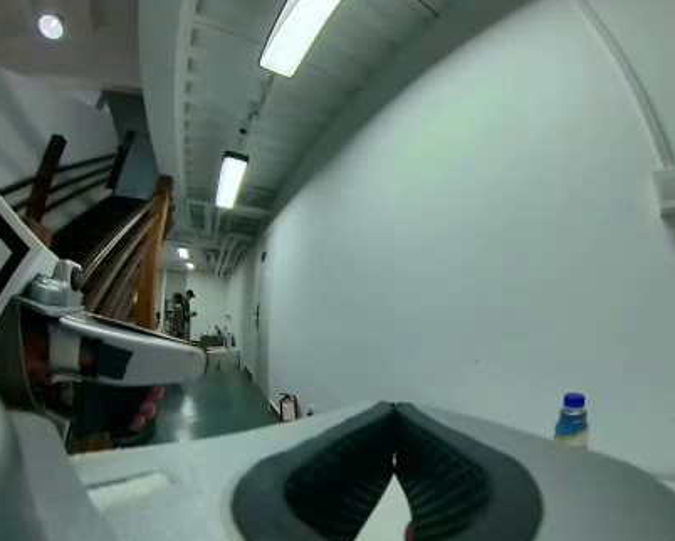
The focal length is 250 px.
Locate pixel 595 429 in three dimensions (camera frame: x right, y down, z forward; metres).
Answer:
(0.549, 0.362, 0.317)

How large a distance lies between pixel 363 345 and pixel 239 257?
13.869 ft

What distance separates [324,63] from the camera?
58.03 inches

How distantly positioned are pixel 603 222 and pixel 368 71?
1.745 metres

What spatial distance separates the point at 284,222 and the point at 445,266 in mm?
2328

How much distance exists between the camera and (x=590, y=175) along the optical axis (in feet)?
1.305

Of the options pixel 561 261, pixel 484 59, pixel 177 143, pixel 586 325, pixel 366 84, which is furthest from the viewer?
pixel 177 143

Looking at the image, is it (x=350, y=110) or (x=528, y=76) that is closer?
(x=528, y=76)

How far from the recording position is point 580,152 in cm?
41.9

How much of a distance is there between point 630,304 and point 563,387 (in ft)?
0.814

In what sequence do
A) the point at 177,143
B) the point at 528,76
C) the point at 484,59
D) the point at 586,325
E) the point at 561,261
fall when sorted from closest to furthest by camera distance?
the point at 586,325 → the point at 561,261 → the point at 528,76 → the point at 484,59 → the point at 177,143

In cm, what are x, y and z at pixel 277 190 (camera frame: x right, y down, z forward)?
(-83.2, -108.0, 344.6)

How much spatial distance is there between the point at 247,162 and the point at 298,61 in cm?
123.5

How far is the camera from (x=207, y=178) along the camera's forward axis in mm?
3167

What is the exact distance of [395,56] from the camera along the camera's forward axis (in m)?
1.289

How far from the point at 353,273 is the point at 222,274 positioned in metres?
4.170

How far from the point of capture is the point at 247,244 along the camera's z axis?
183.20 inches

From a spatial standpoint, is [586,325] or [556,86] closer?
[586,325]

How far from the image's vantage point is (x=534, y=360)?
0.485 meters

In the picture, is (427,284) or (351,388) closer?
(427,284)

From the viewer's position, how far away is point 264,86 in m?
1.717

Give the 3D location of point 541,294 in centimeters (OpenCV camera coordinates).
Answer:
(50.0, 6.0, 49.5)

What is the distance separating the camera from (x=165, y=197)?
2.561 m
